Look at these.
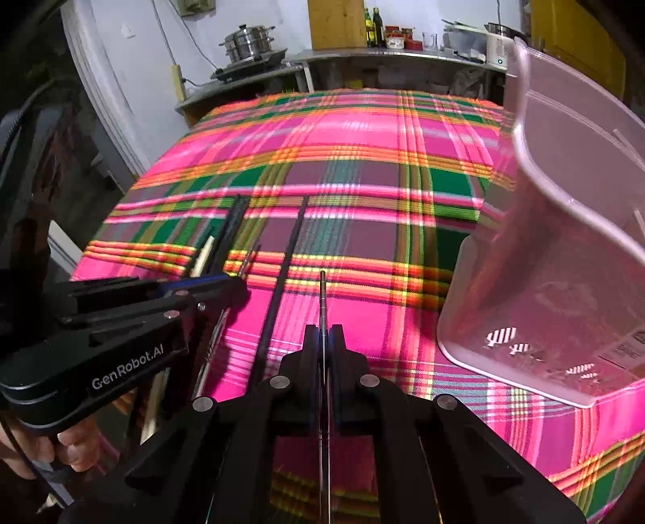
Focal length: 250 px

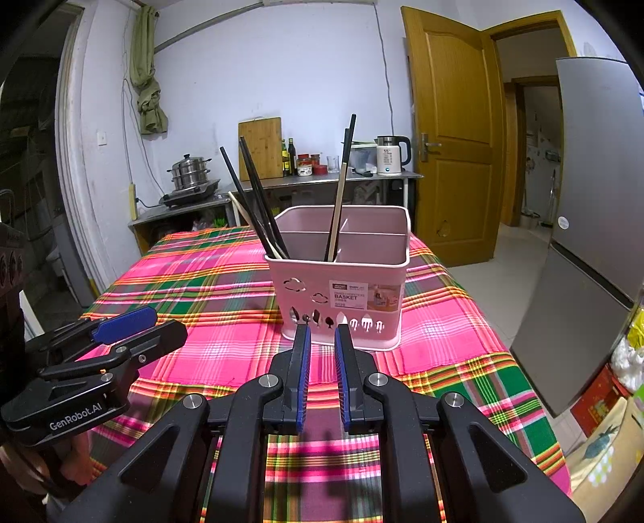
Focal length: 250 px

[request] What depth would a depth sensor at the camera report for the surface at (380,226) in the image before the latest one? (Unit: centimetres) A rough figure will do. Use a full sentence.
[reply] The surface at (380,226) in the image before the latest one is at a depth of 17 centimetres.
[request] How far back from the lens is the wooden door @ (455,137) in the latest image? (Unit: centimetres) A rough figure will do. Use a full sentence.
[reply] Relative to the camera, the wooden door @ (455,137) in the latest image sits at a depth of 127 centimetres.
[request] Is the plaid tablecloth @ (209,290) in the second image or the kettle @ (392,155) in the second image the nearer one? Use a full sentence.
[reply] In the comparison between the plaid tablecloth @ (209,290) in the second image and the kettle @ (392,155) in the second image, the closer to the camera is the plaid tablecloth.
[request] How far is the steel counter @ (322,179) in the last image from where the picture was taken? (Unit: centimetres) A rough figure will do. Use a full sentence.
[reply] The steel counter @ (322,179) in the last image has a depth from the camera of 130 centimetres.
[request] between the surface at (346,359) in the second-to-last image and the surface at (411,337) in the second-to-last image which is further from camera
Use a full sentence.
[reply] Comparing the surface at (346,359) in the second-to-last image with the surface at (411,337) in the second-to-last image, the object at greater depth is the surface at (411,337) in the second-to-last image.
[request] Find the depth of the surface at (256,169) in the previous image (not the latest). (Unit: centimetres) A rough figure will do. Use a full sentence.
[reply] Relative to the camera, the surface at (256,169) in the previous image (not the latest) sits at a depth of 25 centimetres.
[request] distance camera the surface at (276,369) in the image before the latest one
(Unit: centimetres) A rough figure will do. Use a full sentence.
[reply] The distance between the lens and the surface at (276,369) in the image before the latest one is 13 centimetres.
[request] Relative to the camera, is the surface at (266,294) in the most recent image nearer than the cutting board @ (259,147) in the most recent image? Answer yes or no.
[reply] yes
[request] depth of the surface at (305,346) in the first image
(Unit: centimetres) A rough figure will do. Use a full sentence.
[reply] The surface at (305,346) in the first image lies at roughly 10 centimetres from the camera.
